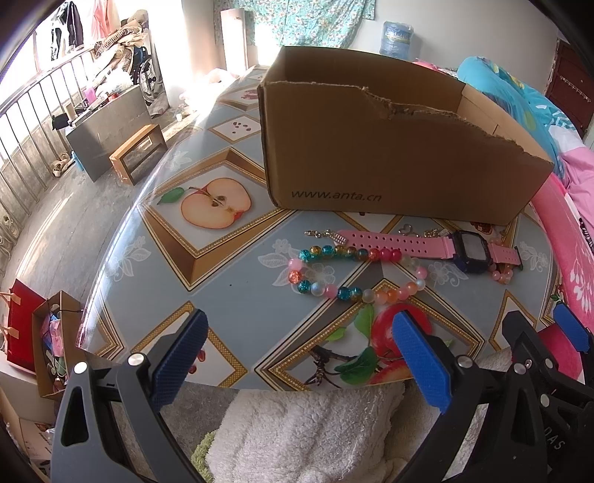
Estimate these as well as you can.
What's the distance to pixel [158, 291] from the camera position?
That's 14.0 centimeters.
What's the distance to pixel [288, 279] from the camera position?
That's 15.0 centimeters.
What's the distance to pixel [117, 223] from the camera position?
That's 71.1 centimeters.
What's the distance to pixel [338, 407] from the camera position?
That's 12.6 centimeters.
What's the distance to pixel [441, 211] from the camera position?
That's 17.5 centimeters.
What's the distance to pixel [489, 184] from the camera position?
That's 14.2 centimeters.
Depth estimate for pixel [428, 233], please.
Pixel [428, 233] sits about 17.0 centimeters away.
